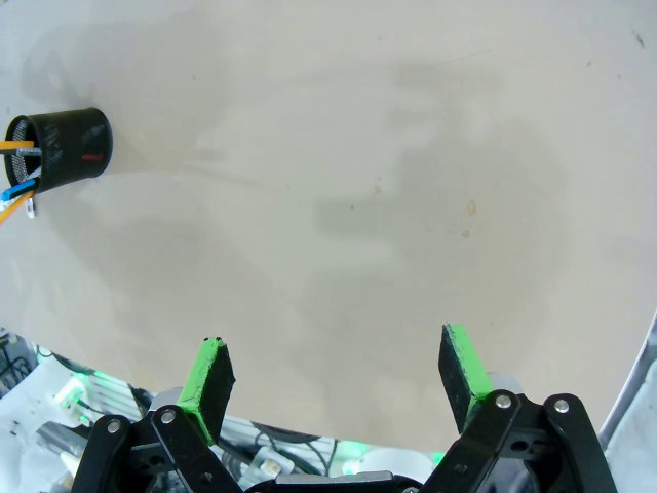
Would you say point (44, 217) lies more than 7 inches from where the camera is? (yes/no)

Yes

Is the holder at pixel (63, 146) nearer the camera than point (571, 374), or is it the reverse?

holder at pixel (63, 146)

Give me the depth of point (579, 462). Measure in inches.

2.6

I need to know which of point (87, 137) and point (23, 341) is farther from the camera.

point (23, 341)

